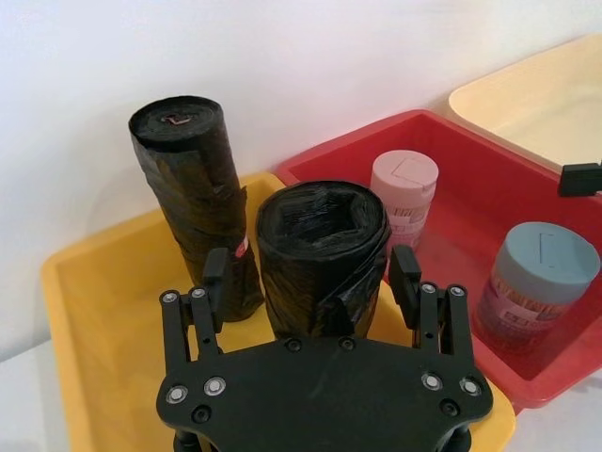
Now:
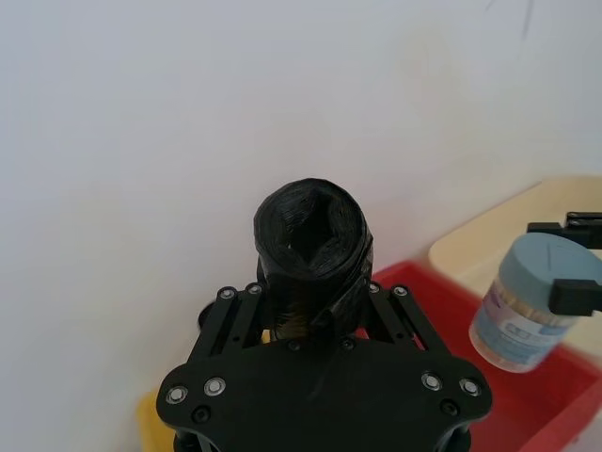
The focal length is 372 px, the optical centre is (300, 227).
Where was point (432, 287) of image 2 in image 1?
[450, 140]
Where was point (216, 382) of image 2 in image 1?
on the gripper
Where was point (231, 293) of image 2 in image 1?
on the gripper
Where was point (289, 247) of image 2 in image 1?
moved
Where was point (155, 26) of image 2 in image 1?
out of view
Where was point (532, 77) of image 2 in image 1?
out of view
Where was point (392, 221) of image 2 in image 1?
[413, 47]
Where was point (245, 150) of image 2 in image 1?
out of view
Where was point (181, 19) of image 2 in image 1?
out of view
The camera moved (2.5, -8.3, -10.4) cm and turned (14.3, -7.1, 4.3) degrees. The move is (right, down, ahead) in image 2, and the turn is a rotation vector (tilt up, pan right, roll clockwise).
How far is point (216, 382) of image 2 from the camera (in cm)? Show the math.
Same point in image 1: it moves with the camera, so can't triangulate
Depth by eye ≈ 10.5 cm
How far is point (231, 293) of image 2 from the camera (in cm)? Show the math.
Same point in image 1: it moves with the camera, so can't triangulate
Depth by eye ≈ 15.2 cm
